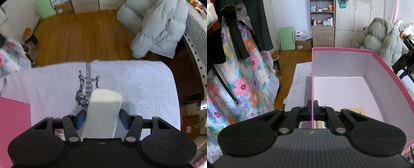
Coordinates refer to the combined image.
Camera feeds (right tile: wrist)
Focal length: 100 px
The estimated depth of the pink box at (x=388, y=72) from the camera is 19.4 cm.
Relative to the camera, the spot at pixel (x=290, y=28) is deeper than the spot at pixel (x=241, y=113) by 139.9 cm.
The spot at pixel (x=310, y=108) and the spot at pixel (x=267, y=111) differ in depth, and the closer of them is the spot at pixel (x=310, y=108).
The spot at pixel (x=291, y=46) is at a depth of 228.3 cm.
